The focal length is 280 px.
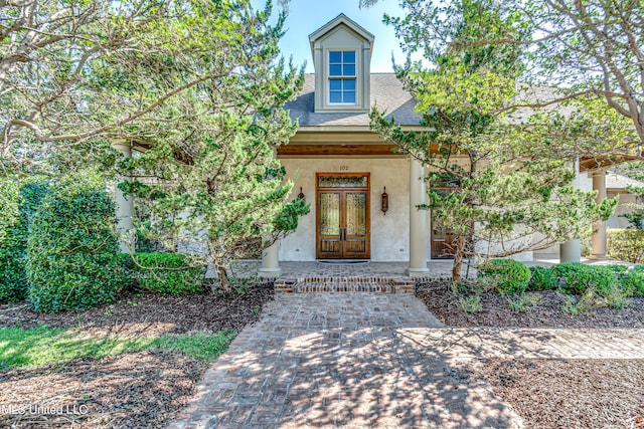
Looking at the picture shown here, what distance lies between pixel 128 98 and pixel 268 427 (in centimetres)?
486

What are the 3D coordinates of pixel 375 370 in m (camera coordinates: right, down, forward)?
(0.63, 1.84, 3.33)

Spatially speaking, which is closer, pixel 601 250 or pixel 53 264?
pixel 53 264

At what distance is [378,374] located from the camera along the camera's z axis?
3.25 m

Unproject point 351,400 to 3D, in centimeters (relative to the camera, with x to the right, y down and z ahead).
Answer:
(29, 185, 280)

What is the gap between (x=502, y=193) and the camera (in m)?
4.75

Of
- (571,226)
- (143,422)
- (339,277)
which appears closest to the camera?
(143,422)

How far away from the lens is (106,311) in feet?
16.9

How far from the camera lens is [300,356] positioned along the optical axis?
3.66 m

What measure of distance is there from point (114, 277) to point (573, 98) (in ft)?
27.2

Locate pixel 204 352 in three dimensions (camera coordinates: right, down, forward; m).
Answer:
(-1.56, 1.83, 3.75)

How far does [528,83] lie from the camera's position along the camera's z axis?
472cm

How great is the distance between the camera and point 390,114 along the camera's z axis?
7238mm

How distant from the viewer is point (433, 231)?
370 inches

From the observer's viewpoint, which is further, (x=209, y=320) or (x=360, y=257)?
(x=360, y=257)

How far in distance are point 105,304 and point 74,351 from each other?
1880 mm

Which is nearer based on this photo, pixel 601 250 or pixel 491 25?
pixel 491 25

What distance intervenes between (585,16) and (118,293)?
28.9ft

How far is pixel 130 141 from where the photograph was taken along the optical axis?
5883 millimetres

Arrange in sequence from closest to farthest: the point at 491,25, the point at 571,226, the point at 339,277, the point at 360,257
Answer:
the point at 491,25, the point at 571,226, the point at 339,277, the point at 360,257

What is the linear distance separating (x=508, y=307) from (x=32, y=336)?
7.92 metres

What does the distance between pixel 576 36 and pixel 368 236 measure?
6539mm

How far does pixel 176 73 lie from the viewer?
4062 millimetres
